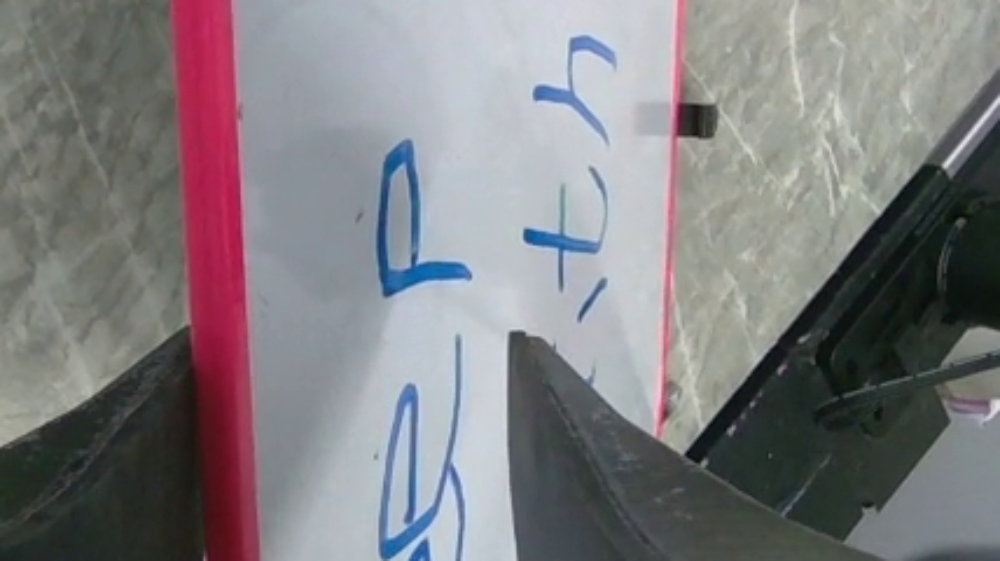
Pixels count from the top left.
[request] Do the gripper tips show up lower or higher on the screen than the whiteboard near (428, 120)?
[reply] Lower
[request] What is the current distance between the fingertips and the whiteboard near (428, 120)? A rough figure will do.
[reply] About 44 mm
